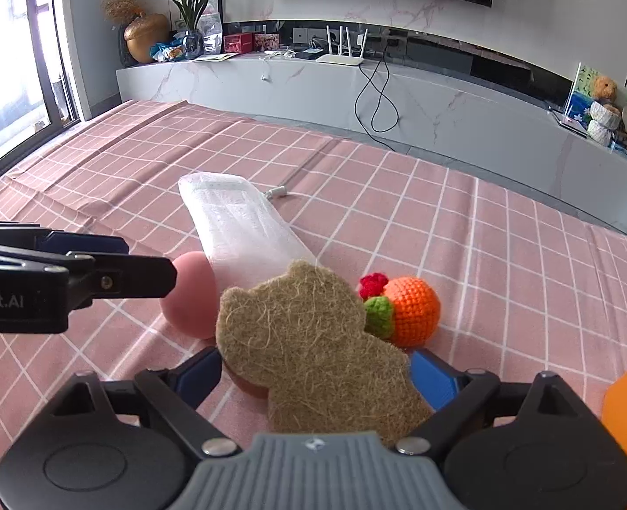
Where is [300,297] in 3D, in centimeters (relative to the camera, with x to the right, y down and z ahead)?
(-0.6, 2.0, 15.5)

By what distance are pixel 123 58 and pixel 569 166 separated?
2.665m

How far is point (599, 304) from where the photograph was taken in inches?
8.44

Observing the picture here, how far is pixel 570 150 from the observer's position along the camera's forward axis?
0.953 metres

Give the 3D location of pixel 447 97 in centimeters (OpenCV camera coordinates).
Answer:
(52.1, -62.4, 111.2)

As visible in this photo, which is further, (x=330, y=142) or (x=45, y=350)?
(x=330, y=142)

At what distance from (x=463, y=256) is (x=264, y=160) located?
24.4 centimetres

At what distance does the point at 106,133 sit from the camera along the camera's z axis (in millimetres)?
492

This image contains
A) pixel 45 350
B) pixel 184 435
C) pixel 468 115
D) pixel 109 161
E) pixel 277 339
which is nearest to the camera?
pixel 184 435

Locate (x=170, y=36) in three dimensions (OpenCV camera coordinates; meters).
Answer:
(-0.949, -1.465, 1.682)

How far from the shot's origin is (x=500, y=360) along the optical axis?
186 mm

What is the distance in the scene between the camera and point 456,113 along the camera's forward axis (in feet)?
3.724

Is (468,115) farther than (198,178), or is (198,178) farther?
(468,115)

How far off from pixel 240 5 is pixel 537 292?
196.7 centimetres

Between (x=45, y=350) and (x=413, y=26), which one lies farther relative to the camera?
(x=413, y=26)

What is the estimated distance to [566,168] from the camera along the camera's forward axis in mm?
1006

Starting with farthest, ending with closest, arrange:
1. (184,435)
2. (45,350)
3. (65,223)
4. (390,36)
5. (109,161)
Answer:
1. (390,36)
2. (109,161)
3. (65,223)
4. (45,350)
5. (184,435)

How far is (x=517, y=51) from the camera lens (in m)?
1.013

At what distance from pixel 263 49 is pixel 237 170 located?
1608mm

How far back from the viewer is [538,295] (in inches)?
8.89

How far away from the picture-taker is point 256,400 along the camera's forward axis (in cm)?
17.3

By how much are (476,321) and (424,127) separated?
123.2 centimetres

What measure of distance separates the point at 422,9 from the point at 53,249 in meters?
1.578
